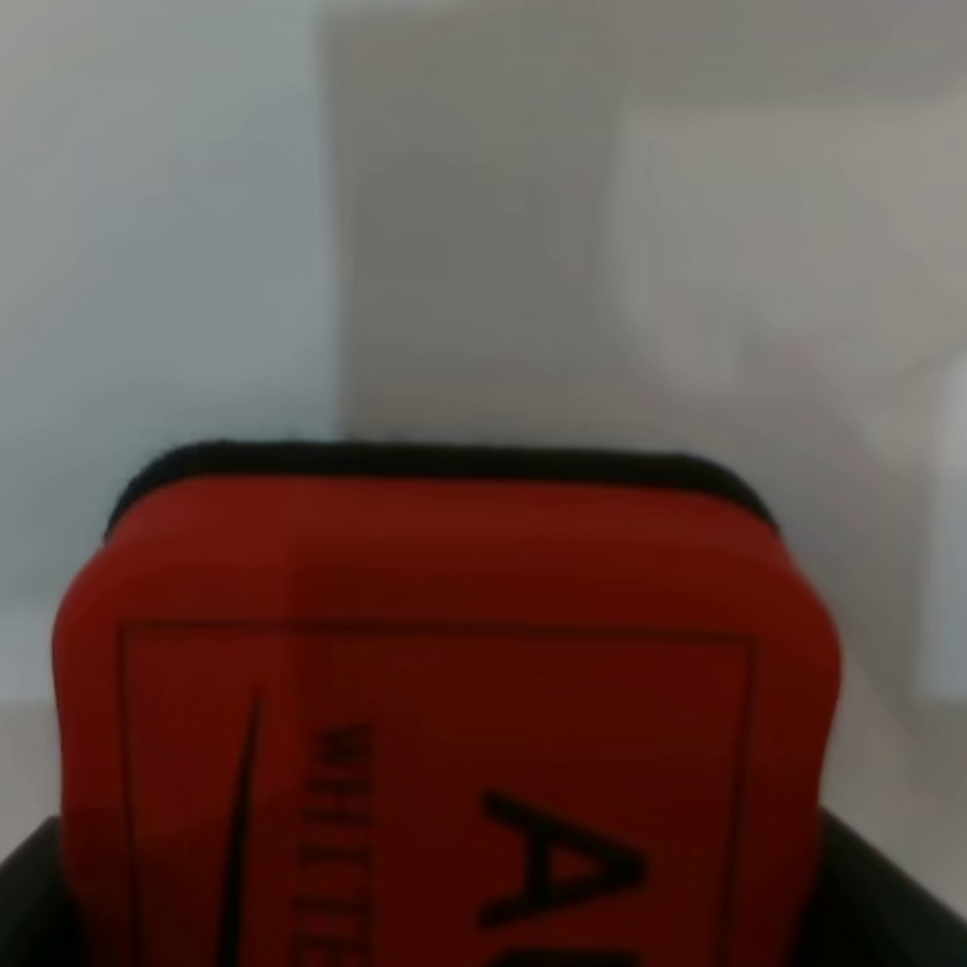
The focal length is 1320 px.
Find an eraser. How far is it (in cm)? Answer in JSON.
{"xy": [450, 741], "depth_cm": 9.2}
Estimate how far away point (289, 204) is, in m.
0.097
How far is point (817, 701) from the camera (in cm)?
9.0
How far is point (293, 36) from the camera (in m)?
0.094
